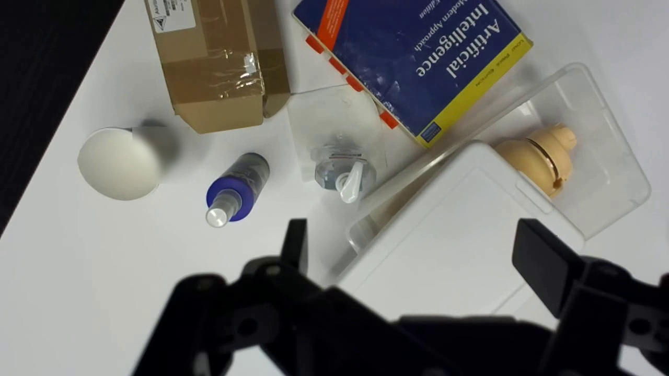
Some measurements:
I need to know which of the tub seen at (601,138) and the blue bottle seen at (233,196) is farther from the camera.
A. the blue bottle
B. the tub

B

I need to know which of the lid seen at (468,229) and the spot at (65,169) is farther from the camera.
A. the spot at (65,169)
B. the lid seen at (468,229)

A

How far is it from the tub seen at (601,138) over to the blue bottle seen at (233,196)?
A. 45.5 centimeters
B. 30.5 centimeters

A

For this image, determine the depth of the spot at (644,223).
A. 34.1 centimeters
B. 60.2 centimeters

B

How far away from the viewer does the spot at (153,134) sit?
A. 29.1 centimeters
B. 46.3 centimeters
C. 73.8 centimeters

B

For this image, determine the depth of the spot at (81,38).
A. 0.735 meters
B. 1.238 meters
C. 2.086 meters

B

